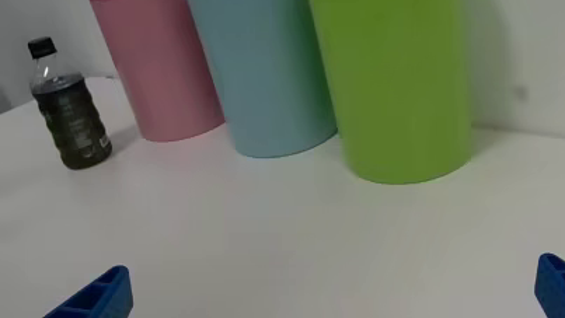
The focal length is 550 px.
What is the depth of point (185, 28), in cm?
70.6
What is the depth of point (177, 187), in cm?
66.6
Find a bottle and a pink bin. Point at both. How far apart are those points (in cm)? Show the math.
Bottle: at (66, 105), depth ≈ 73.2 cm
Pink bin: at (150, 34), depth ≈ 70.1 cm
Gap across the image ≈ 15.3 cm
Depth gap = 73.2 - 70.1 = 3.1 cm
Total distance = √(gap across the image² + depth gap²) = √(15.3² + 3.1²) = 15.6 cm
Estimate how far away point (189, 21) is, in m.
0.71
